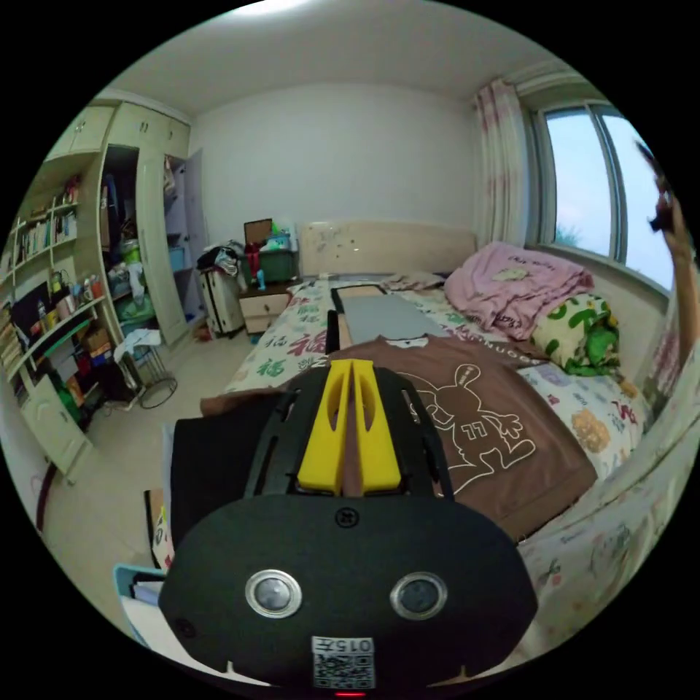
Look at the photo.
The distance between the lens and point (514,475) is 40.2 cm.
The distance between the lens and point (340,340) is 116.5 cm.
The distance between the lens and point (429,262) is 280.3 cm.
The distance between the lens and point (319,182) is 228.7 cm.
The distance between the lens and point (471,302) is 145.7 cm.
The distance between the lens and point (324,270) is 280.2 cm.
